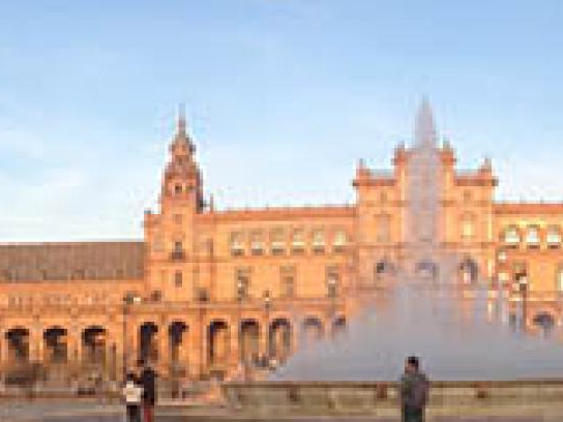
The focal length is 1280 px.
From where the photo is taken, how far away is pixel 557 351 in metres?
35.5

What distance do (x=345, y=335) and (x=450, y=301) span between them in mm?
6042

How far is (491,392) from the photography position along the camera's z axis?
26884 millimetres

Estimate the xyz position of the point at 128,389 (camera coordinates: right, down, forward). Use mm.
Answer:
(-2939, 3449, 24630)

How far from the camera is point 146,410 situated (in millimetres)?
24634

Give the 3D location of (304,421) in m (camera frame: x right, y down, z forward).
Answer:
(0.47, 4.28, 25.85)

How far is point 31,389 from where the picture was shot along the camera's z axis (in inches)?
2193

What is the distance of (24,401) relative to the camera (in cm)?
5016

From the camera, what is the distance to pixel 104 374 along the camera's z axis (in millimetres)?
70971

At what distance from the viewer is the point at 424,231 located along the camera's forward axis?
196ft

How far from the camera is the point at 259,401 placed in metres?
28.3

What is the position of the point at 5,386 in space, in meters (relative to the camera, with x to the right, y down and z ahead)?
(-14.77, 9.43, 68.57)

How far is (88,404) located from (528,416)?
22.3 metres

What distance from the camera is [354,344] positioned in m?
36.7
